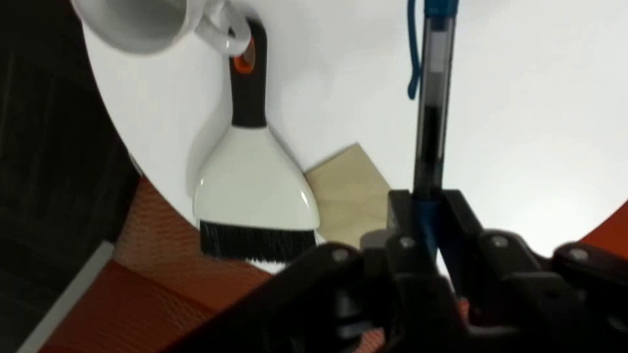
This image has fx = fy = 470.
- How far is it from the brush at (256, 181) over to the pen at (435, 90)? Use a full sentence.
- A straight line from the brush at (256, 181) to the pen at (435, 90) would be 15.5 inches long.
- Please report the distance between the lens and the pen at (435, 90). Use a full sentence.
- The z-distance from the camera to the pen at (435, 90) is 5.9 inches.
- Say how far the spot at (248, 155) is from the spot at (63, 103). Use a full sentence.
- Measured point to point, the spot at (248, 155) and the spot at (63, 103) are 40.5 inches apart.
